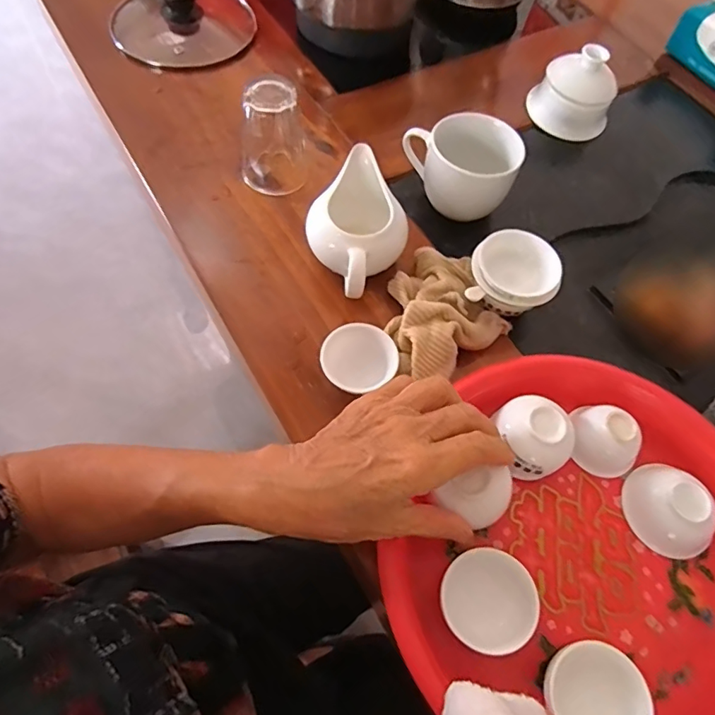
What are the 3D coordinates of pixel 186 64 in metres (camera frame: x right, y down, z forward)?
(-0.182, -0.313, 0.549)

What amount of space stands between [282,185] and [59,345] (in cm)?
92.3

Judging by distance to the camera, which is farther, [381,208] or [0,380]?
[0,380]

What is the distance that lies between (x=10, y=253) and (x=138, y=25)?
35.64 inches

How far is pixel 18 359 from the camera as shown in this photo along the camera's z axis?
114.9 cm

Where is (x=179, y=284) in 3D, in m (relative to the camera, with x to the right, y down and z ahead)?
(-0.436, -0.179, 1.262)

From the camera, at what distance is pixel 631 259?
1.580 ft

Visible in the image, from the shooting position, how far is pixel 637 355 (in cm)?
43.6

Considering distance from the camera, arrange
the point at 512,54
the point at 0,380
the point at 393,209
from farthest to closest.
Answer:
the point at 0,380 → the point at 512,54 → the point at 393,209

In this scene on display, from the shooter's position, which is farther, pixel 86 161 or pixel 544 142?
pixel 86 161

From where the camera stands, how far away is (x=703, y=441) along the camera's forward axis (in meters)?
0.352

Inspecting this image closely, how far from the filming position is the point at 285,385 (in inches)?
14.85

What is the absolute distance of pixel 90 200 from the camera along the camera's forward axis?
57.42 inches

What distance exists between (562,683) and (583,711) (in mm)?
15

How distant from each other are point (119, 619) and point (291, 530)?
0.466 ft

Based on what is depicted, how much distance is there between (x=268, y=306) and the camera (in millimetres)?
408

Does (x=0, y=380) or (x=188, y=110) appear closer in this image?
(x=188, y=110)

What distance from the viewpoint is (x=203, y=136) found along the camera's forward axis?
49.2cm

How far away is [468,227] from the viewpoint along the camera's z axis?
0.468m

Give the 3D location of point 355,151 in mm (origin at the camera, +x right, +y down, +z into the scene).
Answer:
(-1, -163, 407)

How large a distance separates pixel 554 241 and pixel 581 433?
7.83 inches

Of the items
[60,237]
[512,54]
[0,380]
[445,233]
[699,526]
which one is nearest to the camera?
[699,526]

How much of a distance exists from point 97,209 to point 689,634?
5.171ft
